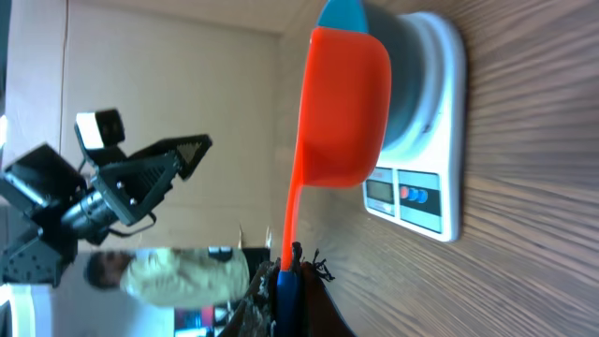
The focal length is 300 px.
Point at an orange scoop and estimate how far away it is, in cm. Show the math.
Location: (346, 90)
Edges: (296, 148), (377, 159)
Size in pixels = √((377 − 296)² + (159 − 148)²) = 82 px
Actual size ≈ 2.8 cm
Depth = focal length × actual size ÷ size in pixels = 300 × 2.8 ÷ 82 = 10.2 cm
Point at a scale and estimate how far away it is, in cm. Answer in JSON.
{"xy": [413, 185], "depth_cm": 30.3}
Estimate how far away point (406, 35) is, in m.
0.25
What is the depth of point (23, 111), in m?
0.81
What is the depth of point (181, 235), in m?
1.01
